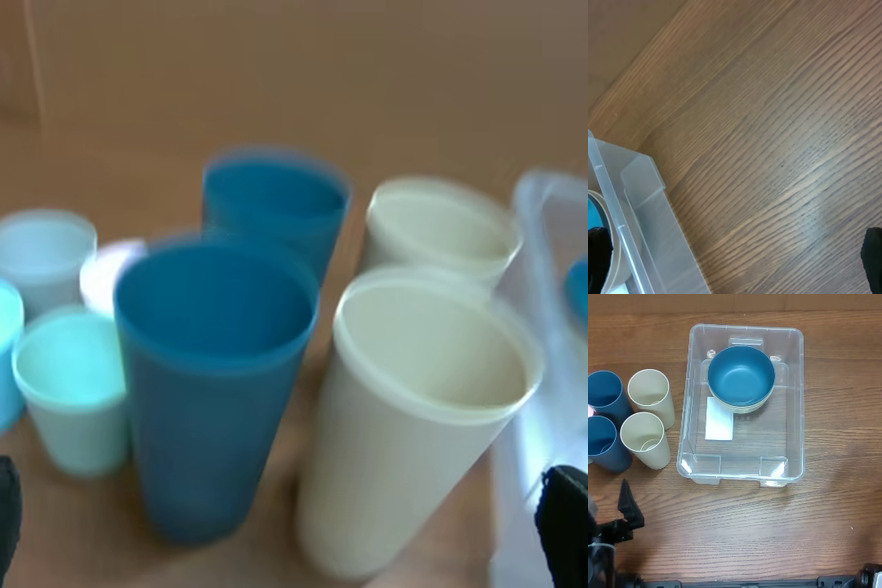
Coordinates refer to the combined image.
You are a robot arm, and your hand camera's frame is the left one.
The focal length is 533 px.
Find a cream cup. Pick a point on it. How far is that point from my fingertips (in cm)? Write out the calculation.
Where the fingertips would meet: at (278, 483), depth ≈ 9.5 cm
Cream cup: at (422, 415), depth ≈ 20.7 cm
Forward = object depth - fingertip depth = 20.7 - 9.5 = 11.2 cm
Right of the fingertips ≈ 5.5 cm
Down from the fingertips ≈ 1.3 cm
Distance = √(forward² + right² + down²) = √(11.2² + 5.5² + 1.3²) = 12.5 cm
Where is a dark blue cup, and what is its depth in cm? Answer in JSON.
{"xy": [213, 376], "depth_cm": 20.8}
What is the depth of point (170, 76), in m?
0.634
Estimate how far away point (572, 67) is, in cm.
54.4
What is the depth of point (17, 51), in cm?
65.5
